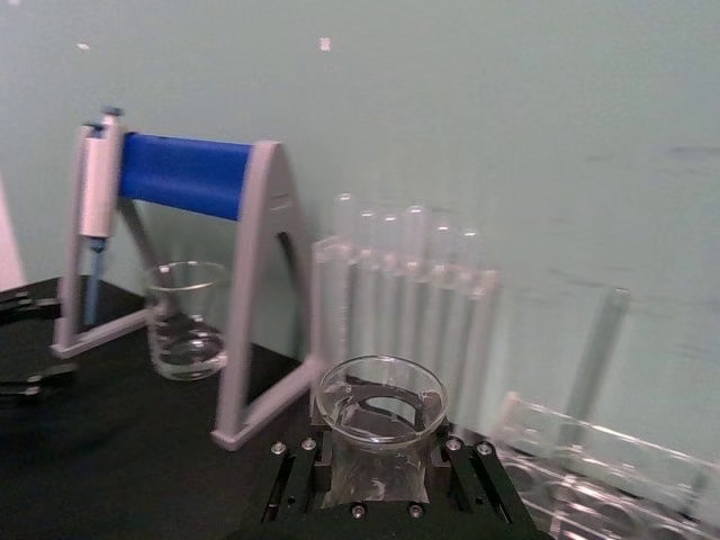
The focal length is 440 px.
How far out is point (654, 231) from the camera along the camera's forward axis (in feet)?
1.031

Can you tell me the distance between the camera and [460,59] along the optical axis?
352 mm

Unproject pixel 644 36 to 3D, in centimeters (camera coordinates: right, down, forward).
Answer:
(18.7, -15.3, 28.6)

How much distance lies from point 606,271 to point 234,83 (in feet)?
1.362

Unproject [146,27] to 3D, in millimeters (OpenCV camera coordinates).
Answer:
(-257, -297, 536)

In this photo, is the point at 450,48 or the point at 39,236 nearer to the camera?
the point at 450,48

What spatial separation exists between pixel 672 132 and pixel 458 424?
1.030ft

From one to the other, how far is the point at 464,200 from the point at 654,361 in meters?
0.194

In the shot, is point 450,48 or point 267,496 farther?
point 450,48

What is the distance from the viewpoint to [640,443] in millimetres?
350

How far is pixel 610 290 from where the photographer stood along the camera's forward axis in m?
0.341

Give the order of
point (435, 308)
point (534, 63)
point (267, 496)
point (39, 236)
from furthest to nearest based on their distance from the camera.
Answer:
point (39, 236) > point (435, 308) > point (534, 63) > point (267, 496)

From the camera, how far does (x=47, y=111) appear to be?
2.335 feet

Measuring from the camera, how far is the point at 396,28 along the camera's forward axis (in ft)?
1.222

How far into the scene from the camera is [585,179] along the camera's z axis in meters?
0.328

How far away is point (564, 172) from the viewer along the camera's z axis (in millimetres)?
334

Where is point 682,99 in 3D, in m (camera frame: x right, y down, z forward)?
(0.211, -0.111, 0.285)

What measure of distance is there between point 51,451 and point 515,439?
41.6 centimetres

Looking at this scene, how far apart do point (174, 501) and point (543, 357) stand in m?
0.328

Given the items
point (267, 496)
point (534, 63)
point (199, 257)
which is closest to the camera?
point (267, 496)

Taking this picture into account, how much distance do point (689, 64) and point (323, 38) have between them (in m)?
0.290

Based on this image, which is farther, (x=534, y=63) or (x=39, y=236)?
(x=39, y=236)

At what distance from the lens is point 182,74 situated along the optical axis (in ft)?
1.725
